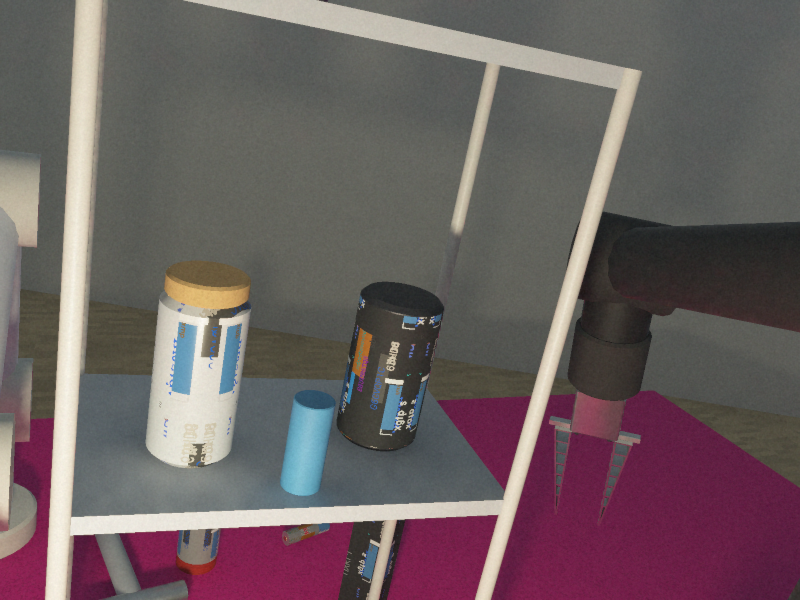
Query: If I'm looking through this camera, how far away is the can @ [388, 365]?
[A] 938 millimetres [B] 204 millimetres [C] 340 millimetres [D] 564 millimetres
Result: [D] 564 millimetres
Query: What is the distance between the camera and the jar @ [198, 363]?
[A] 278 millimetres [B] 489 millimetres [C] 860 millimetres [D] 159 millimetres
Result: [B] 489 millimetres
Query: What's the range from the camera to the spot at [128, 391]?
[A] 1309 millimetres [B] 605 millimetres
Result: [B] 605 millimetres
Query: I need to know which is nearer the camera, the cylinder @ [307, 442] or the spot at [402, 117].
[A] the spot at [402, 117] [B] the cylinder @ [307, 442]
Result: [B] the cylinder @ [307, 442]
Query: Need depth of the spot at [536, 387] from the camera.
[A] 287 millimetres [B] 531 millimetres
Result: [B] 531 millimetres
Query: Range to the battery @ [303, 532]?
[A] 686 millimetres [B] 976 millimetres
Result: [B] 976 millimetres
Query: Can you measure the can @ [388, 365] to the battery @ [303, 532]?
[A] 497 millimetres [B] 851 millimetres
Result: [A] 497 millimetres
